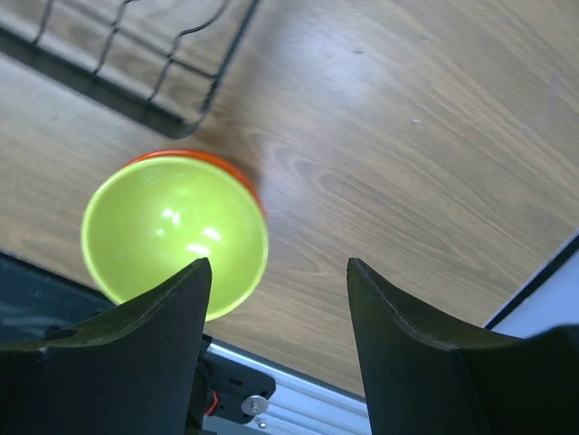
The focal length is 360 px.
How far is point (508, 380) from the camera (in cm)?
4.3
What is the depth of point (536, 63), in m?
0.273
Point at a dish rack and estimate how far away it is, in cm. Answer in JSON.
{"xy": [79, 65], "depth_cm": 23.7}
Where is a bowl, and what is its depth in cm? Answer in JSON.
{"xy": [167, 212], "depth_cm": 25.1}
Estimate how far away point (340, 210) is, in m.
0.307
